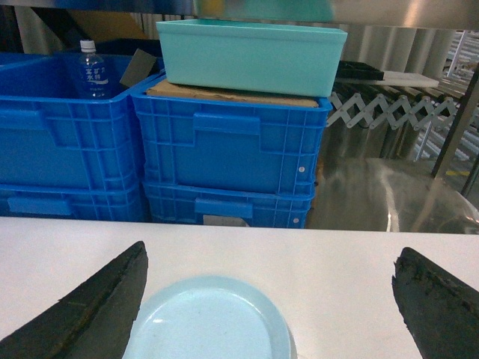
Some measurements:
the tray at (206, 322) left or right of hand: left
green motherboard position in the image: Green motherboard not found
